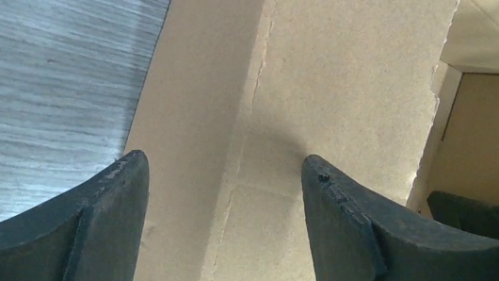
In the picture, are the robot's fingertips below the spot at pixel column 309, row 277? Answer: no
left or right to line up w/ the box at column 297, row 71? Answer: right
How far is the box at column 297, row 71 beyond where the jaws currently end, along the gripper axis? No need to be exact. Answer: 1 inch
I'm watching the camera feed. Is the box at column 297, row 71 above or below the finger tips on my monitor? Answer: above
